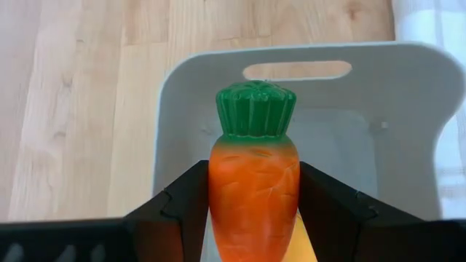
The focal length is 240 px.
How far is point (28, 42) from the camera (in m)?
0.230
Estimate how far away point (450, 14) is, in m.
0.153
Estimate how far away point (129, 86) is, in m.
0.206
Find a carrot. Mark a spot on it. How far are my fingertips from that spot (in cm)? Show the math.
Where the fingertips would meet: at (256, 174), depth ~ 11.0 cm
Carrot: at (255, 160), depth ~ 8.5 cm
Ahead = object depth - fingertip depth = 8.5 - 11.0 = -2.5 cm
Right of the fingertips ~ -0.3 cm
Down from the fingertips ~ -0.9 cm
Straight-line distance = sqrt(ahead**2 + right**2 + down**2) = sqrt((-2.5)**2 + (-0.3)**2 + (-0.9)**2) = 2.7 cm
